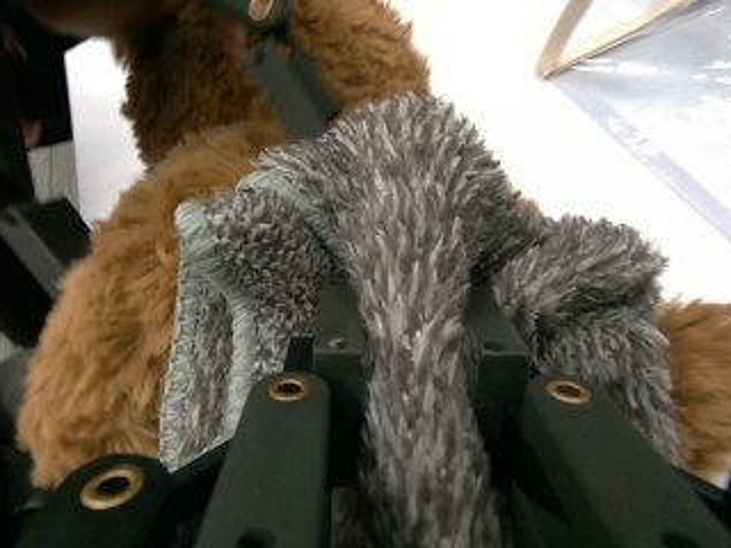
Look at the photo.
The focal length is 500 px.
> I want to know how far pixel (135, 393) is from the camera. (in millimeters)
In this image, the depth of pixel (135, 393) is roughly 105mm.
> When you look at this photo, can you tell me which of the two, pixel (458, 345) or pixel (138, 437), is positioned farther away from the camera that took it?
Between pixel (458, 345) and pixel (138, 437), the object deeper in the scene is pixel (138, 437).
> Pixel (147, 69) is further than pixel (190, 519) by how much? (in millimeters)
How much farther pixel (147, 69) is than pixel (190, 519) from the camera: 116mm.
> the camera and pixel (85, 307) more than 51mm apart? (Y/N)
Y.
